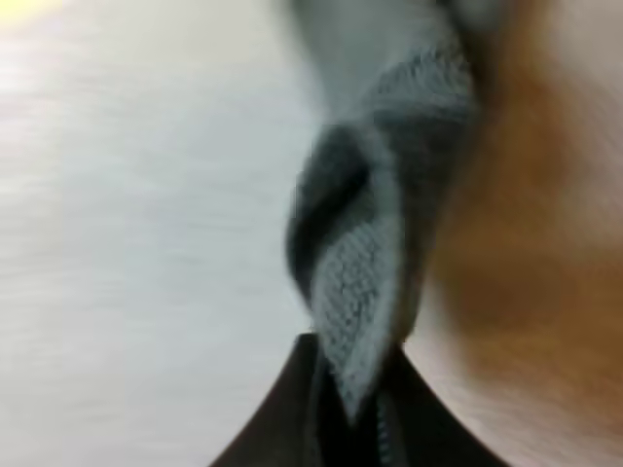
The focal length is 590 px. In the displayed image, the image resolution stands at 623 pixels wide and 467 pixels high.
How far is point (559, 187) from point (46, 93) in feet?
0.836

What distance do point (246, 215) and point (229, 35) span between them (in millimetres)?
83

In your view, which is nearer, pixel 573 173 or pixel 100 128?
pixel 573 173

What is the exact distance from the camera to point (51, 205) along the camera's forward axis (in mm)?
301

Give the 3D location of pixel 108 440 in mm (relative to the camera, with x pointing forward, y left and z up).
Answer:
(275, 97, -91)

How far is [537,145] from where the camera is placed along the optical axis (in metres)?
0.209

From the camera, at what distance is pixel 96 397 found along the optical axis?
0.280 m

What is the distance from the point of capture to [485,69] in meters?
0.215

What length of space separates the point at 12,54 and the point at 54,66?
3.4 centimetres

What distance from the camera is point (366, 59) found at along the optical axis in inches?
8.97

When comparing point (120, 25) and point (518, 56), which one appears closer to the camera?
point (518, 56)

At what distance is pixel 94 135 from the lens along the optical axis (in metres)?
0.295

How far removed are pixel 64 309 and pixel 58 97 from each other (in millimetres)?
109

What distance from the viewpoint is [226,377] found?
0.828ft

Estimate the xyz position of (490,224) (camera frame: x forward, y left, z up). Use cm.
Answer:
(21.8, -6.3, 0.7)

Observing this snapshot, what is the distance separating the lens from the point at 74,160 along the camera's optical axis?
0.980 feet

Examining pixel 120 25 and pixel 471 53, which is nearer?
pixel 471 53

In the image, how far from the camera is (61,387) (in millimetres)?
289

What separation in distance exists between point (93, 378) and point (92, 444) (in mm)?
30

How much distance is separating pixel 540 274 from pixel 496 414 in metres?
0.052

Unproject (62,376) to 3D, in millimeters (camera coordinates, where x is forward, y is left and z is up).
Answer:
(290, 124, -65)
